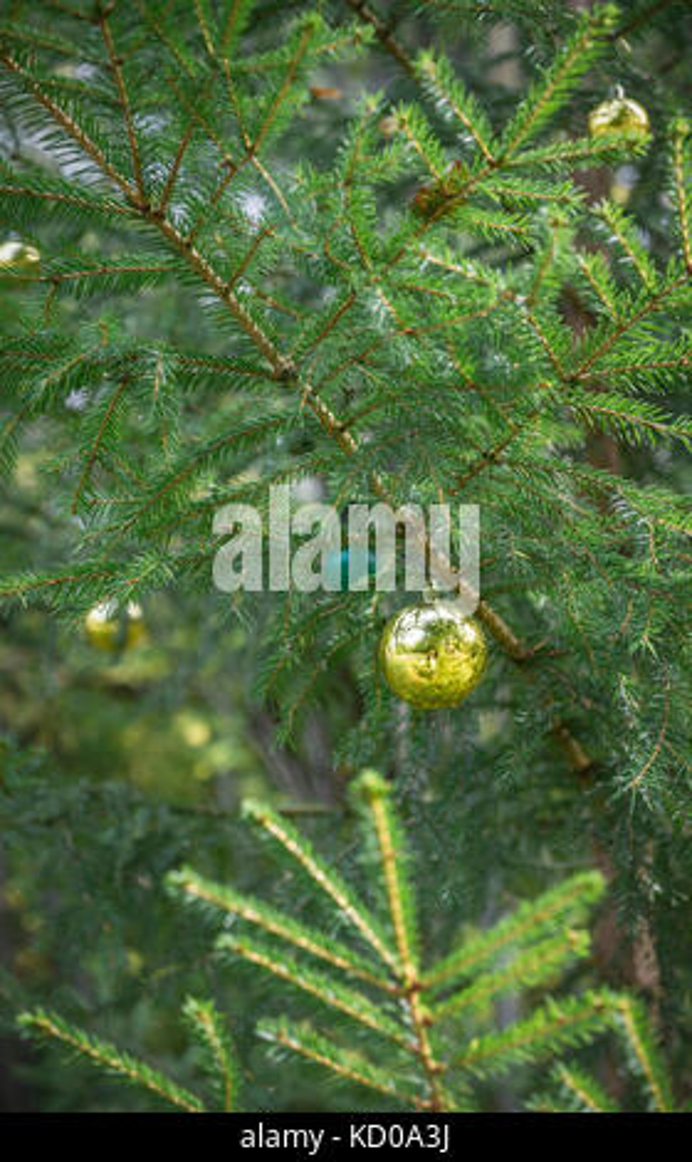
As for the gold christmas bauble at (433, 653) and the evergreen branch at (401, 918), the farther away is the gold christmas bauble.
Measured point to point, the gold christmas bauble at (433, 653) and the evergreen branch at (401, 918) are 20.5 centimetres apart.
The surface at (406, 572) and the surface at (342, 349) sit about 18.4 centimetres from each other.
As the crow flies, the surface at (418, 668) to the surface at (502, 290) is 23.2 centimetres.
